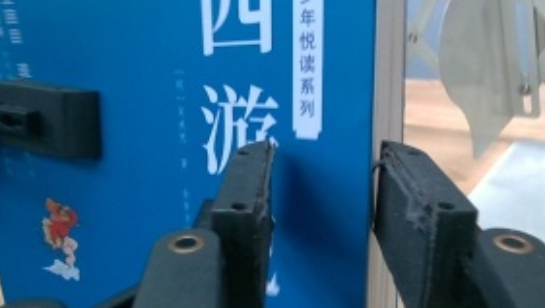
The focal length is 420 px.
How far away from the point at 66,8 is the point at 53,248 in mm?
106

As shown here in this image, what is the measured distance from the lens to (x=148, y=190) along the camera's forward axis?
15.0 cm

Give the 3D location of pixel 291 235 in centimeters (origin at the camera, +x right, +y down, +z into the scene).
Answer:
(0.5, 2.1, 10.8)

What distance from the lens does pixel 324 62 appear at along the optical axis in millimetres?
95

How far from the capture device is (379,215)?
0.095 meters

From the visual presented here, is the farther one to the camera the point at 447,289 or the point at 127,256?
the point at 127,256

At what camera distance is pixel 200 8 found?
0.112 metres

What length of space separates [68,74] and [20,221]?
0.083 metres

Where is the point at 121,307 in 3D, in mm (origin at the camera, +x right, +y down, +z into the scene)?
(-23, 23, 64)

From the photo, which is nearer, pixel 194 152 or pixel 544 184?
pixel 194 152

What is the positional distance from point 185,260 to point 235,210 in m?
0.012

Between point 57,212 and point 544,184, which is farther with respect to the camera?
point 544,184

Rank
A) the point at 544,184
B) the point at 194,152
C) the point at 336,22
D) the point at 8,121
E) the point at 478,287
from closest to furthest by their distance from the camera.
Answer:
the point at 478,287, the point at 336,22, the point at 194,152, the point at 8,121, the point at 544,184

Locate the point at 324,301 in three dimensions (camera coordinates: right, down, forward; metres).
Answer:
(0.013, 0.036, 0.103)

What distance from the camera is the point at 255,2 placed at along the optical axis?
0.325 feet

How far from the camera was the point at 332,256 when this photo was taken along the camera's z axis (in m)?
0.100

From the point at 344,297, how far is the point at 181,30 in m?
0.084

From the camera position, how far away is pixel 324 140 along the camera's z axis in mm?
98

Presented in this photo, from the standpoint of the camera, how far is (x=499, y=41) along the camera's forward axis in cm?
32.1

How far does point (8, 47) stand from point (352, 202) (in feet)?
0.528

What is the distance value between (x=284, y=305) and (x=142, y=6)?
0.316 ft

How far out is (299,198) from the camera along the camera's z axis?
0.104 metres

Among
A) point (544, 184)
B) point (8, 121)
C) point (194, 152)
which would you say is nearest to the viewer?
point (194, 152)
